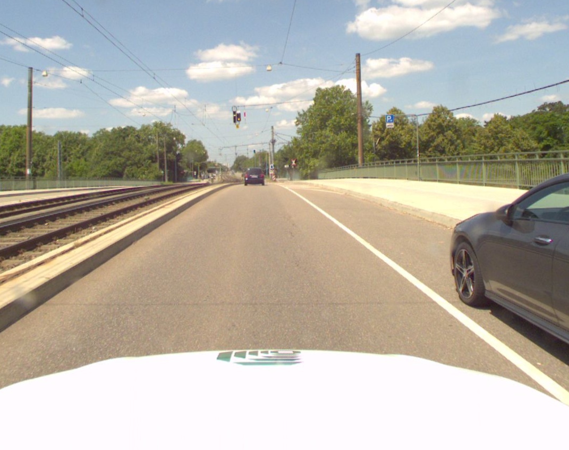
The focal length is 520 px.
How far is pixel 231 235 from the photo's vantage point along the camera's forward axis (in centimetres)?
1054

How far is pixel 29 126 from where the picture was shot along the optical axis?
45837mm

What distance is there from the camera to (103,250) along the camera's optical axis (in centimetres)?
795

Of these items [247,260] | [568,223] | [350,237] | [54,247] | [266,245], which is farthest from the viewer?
[350,237]

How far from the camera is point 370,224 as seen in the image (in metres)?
12.2

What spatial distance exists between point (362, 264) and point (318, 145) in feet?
228

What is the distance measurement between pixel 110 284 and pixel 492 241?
14.3 feet

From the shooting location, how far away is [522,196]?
465cm

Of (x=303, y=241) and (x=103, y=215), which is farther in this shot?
(x=103, y=215)

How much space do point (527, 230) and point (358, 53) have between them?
146 ft

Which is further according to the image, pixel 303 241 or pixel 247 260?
pixel 303 241

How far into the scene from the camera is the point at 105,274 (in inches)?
273

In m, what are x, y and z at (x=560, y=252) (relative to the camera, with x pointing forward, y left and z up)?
(3.91, -1.97, -0.17)

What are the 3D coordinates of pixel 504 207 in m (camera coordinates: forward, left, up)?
(4.62, -1.89, 0.17)

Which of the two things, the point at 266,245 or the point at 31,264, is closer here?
the point at 31,264

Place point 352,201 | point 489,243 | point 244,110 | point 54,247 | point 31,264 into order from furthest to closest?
point 244,110 > point 352,201 > point 54,247 > point 31,264 > point 489,243

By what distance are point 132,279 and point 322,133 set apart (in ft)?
230

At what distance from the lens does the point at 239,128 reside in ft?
152

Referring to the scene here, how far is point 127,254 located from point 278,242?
105 inches

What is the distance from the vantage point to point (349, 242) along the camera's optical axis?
952 cm

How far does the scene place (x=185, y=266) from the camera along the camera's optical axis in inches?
298

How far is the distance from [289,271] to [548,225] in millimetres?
3677

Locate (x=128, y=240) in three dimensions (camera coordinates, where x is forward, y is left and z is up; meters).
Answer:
(9.43, 2.89, -0.26)
